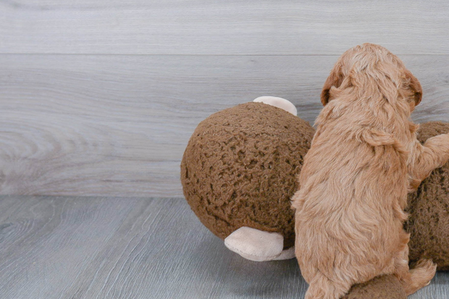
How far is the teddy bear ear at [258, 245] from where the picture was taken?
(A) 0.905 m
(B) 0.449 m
(A)
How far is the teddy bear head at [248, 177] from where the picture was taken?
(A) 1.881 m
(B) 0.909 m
(B)
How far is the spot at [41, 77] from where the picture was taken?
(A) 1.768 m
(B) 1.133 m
(B)
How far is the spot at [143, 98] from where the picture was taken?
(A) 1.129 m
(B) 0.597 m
(A)
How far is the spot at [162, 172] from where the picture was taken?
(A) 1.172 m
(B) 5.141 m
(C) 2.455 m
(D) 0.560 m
(A)
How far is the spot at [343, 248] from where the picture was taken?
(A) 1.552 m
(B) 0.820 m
(B)
